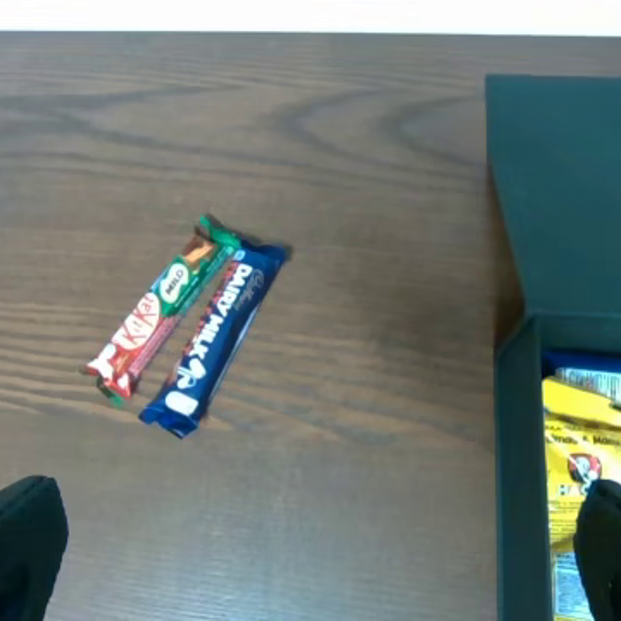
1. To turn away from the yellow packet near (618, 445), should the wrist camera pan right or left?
left
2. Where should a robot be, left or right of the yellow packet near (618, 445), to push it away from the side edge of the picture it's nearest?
right
